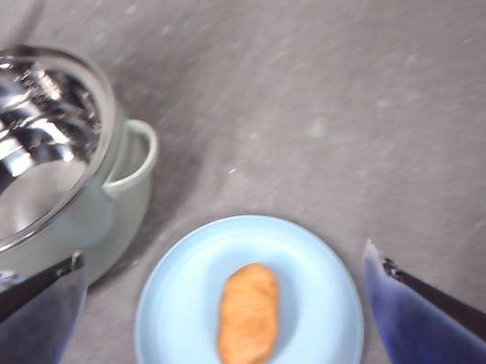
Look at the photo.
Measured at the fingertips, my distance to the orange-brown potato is 9 in.
